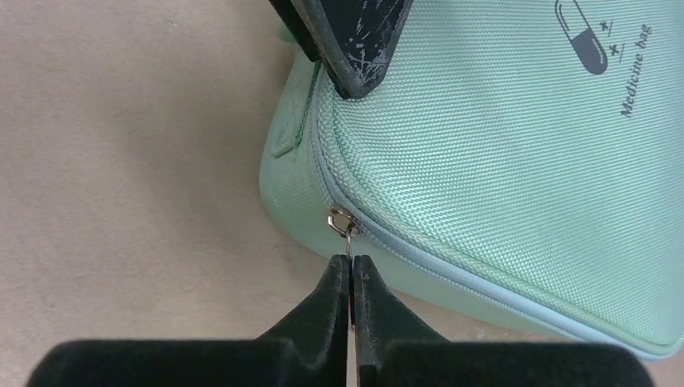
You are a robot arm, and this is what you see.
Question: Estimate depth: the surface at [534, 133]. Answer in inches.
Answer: It's about 6.8 inches away.

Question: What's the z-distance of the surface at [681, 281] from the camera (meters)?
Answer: It's roughly 0.204 meters from the lens.

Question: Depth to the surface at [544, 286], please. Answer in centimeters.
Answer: Approximately 15.8 centimeters.

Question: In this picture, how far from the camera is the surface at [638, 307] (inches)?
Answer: I'd say 7.2 inches.

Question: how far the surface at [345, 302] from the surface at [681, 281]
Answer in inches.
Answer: I'd say 7.7 inches.

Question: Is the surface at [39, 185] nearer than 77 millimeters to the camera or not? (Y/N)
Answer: N

